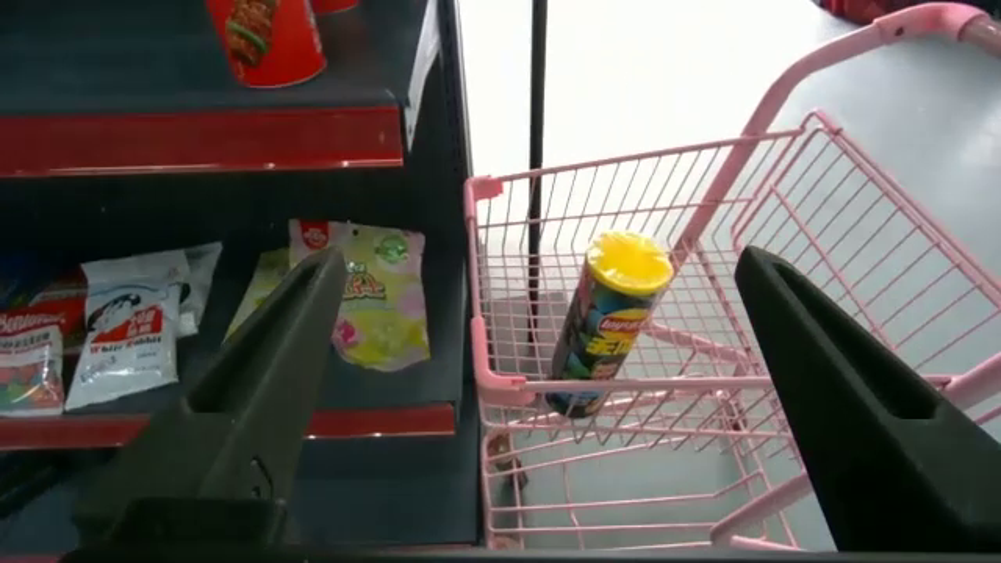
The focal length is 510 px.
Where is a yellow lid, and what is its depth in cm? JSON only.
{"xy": [627, 258], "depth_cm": 41.0}
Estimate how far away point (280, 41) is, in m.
0.344
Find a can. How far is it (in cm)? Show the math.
Location: (266, 28)
Edge pixels: (224, 43), (319, 43)
Apparent size = 319 − 224 = 95 px
True size ≈ 6.1 cm
Distance = focal length × true size / apparent size = 510 × 6.1 / 95 = 32.7 cm
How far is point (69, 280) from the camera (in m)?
0.796
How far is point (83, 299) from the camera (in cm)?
73.6
